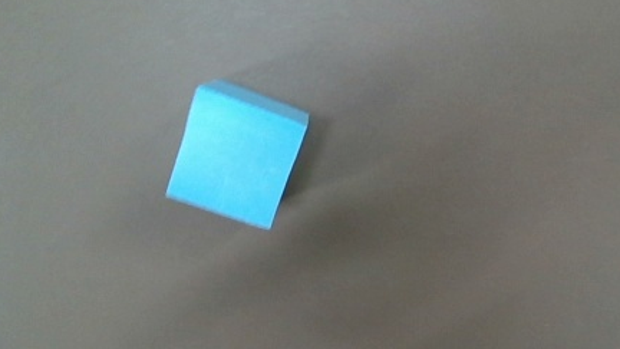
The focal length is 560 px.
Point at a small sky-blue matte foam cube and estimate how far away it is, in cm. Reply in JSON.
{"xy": [243, 135], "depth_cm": 29.2}
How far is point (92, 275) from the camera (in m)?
0.364
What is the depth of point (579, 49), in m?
0.353
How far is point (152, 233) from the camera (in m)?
0.360
